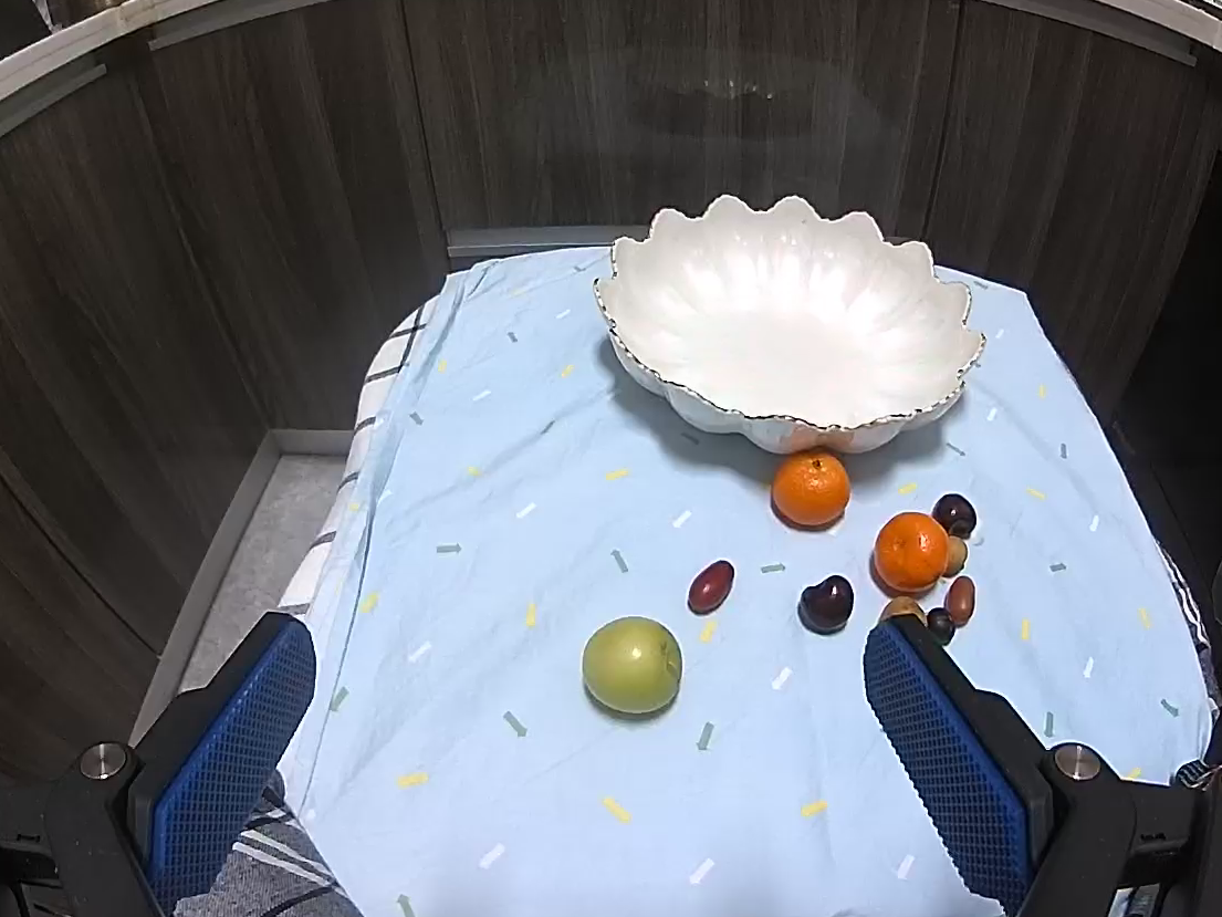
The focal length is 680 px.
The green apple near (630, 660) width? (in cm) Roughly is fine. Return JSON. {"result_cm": 5}
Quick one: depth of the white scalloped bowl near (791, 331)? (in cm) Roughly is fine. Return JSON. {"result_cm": 54}
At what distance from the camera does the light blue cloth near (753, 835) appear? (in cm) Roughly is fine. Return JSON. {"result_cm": 27}
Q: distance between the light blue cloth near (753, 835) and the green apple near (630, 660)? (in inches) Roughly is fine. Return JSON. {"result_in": 4}
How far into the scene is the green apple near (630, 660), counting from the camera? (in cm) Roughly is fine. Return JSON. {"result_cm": 30}
